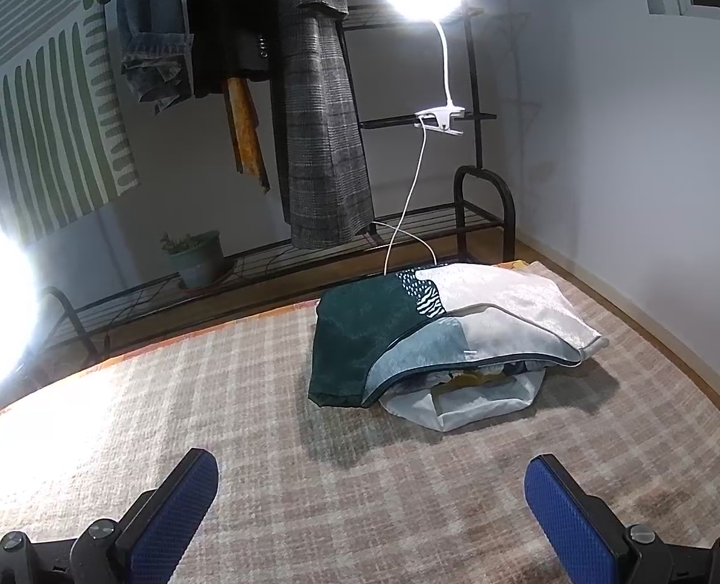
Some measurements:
Question: Depth difference? the spot at (448,257) vs. the plaid blanket at (341,540).
Answer: Approx. 40.3 in

